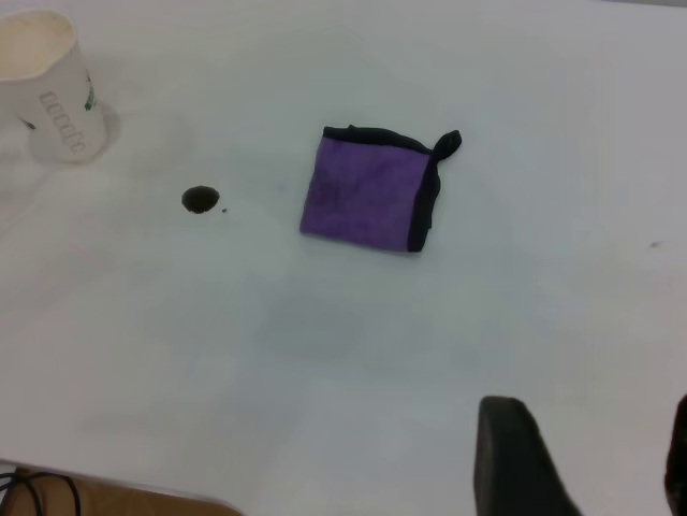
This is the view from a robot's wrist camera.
* **nearer of the spot at (352, 447) and the spot at (169, 165):** the spot at (352, 447)
* **the spot at (515, 373) depth value:** 496mm
* **the rag at (367, 194) camera depth:** 582mm
* **range to the spot at (461, 427):** 475mm
* **viewer distance to the spot at (167, 217):** 590mm
* **the spot at (62, 112) distance to camera:** 568mm
* **the spot at (201, 117) / the rag at (367, 194) distance:** 196mm
